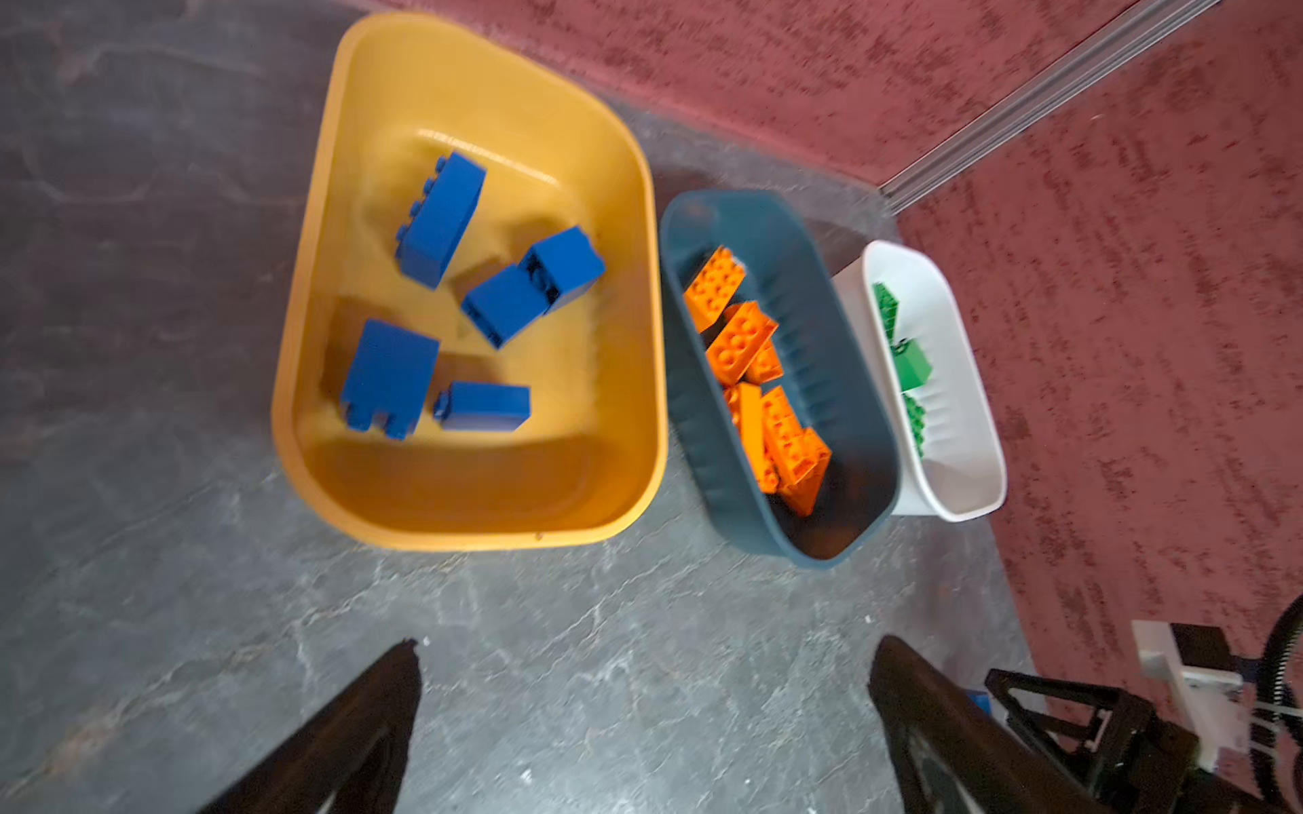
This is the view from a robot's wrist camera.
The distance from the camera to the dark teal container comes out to 36.6 cm.
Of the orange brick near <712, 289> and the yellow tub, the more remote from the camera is the orange brick.
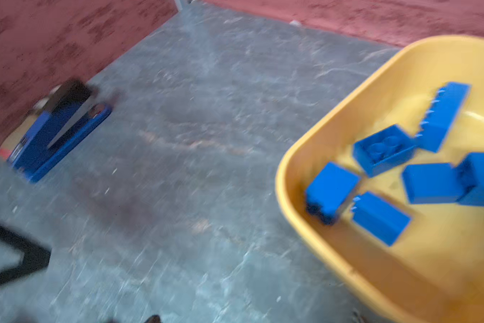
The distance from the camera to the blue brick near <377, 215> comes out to 19.4 cm.
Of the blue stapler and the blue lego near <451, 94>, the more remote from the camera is the blue stapler.
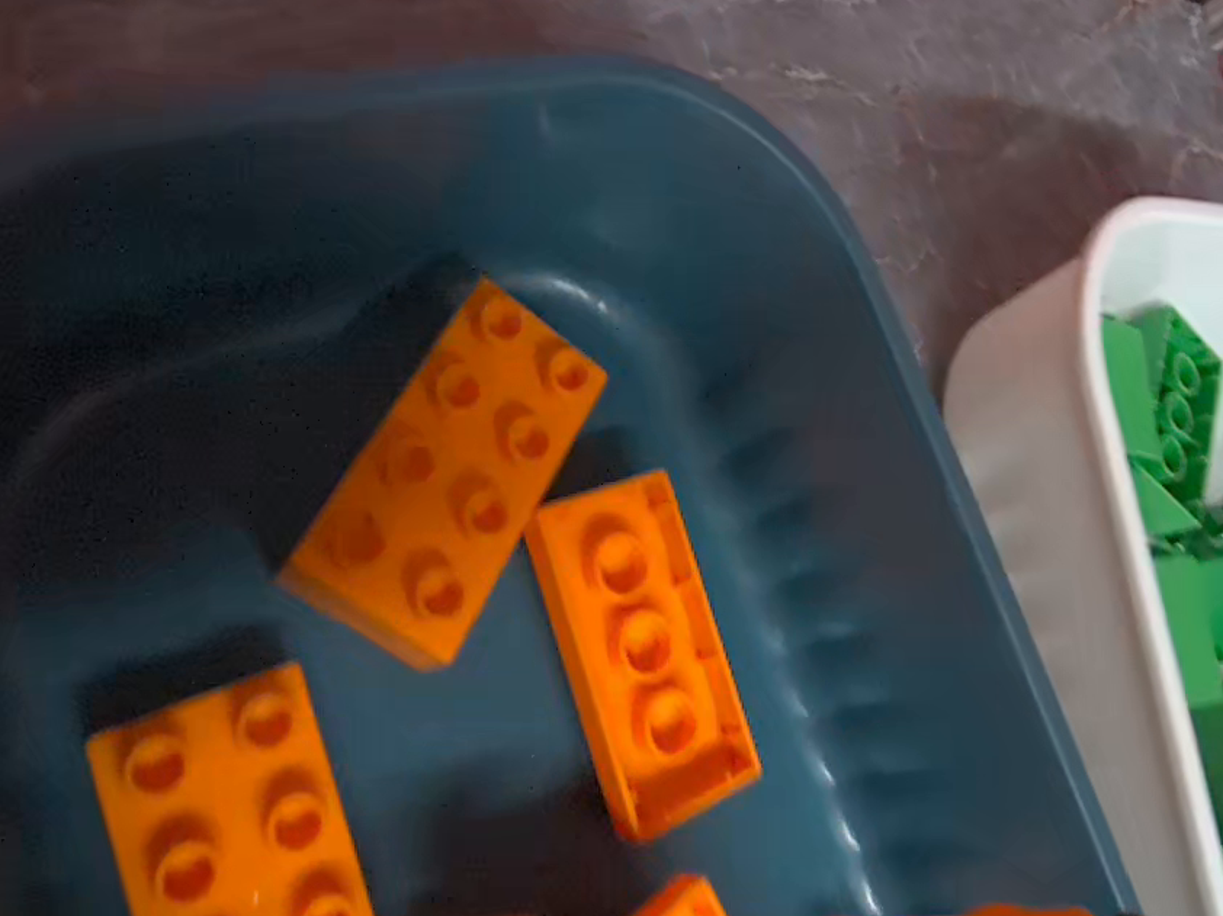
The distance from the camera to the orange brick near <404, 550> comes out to 17.4 cm.
